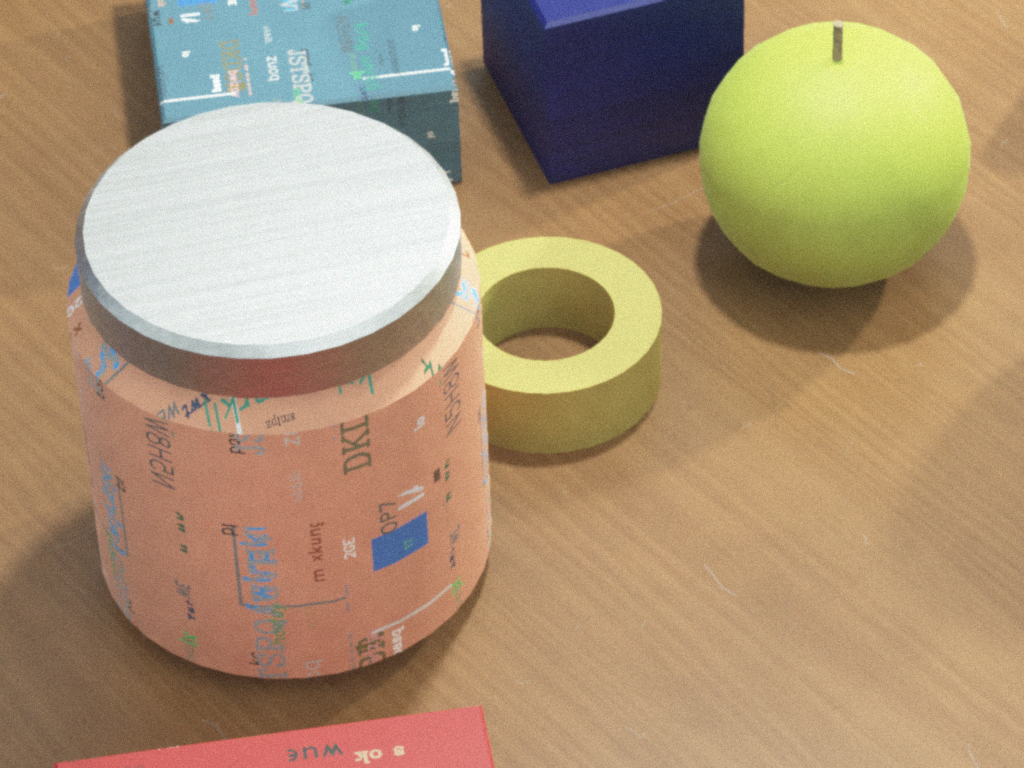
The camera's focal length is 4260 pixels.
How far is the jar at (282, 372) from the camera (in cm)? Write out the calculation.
Actual size ≈ 12.4 cm
Opposite edges: (249, 104), (321, 675)
Size in the image = √((321 − 249)² + (675 − 104)²) = 576 px
Depth = focal length × actual size / size in the image = 4260 × 12.4 / 576 = 91.7 cm
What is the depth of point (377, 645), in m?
0.920
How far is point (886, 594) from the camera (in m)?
0.942
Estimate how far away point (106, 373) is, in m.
0.883
